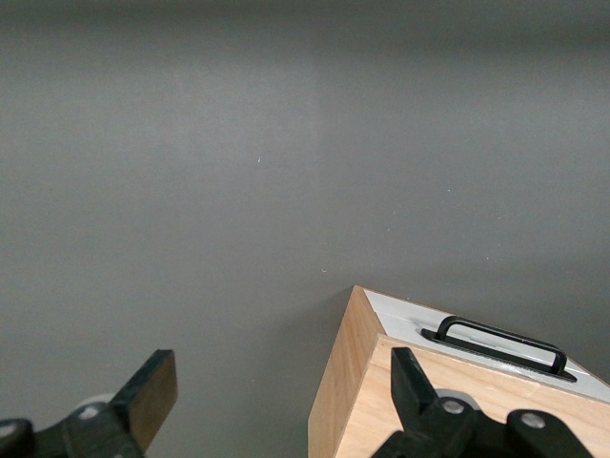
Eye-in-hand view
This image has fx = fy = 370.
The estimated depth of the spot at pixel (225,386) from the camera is 63cm.
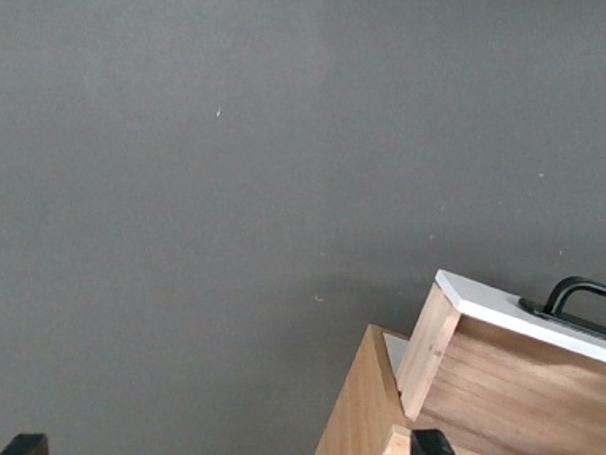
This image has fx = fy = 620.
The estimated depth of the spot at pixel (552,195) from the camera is 59cm.
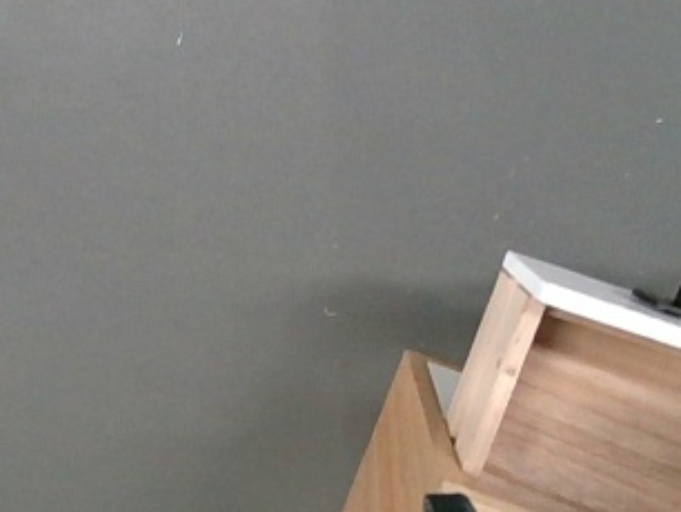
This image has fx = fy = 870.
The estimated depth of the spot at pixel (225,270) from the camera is 58cm.
